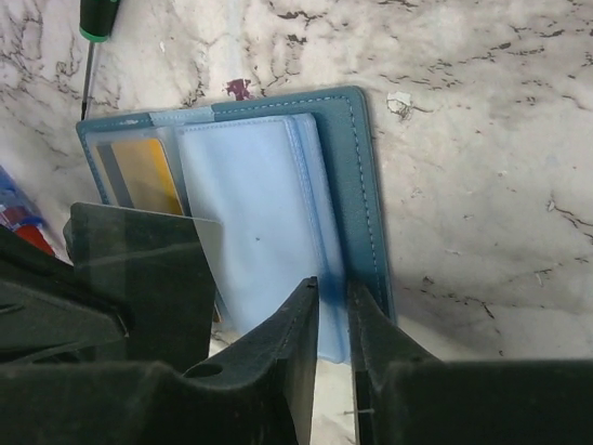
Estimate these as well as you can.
The green-handled screwdriver lies to the gripper's left.
The depth at the green-handled screwdriver is 6.1 in.
